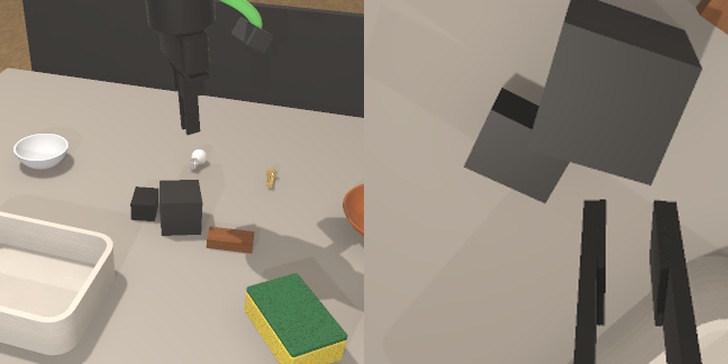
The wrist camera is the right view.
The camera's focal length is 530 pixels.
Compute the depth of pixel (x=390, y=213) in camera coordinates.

Around 12.0 inches

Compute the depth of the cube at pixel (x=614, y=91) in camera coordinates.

Around 7.8 inches

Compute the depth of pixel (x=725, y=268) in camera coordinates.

Around 11.4 inches

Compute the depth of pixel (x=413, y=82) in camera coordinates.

Around 10.4 inches

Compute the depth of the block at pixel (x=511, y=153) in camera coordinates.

Around 9.7 inches

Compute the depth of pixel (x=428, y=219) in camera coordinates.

Around 12.0 inches

